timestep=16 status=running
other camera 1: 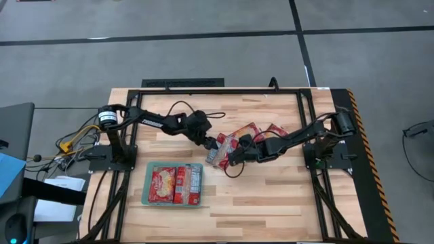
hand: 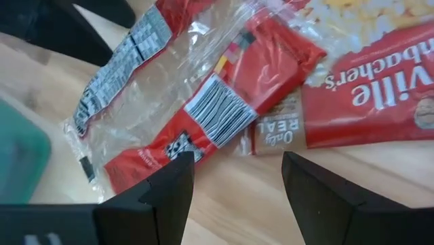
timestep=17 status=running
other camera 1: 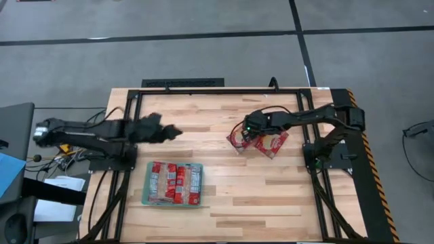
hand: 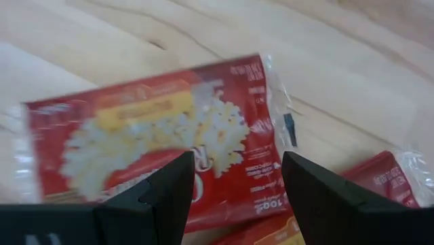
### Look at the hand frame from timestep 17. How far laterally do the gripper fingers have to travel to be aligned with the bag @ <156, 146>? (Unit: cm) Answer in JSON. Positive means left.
{"left_cm": 5.1}

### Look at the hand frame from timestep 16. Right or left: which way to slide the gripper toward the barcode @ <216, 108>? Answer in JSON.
{"estimate": "left"}

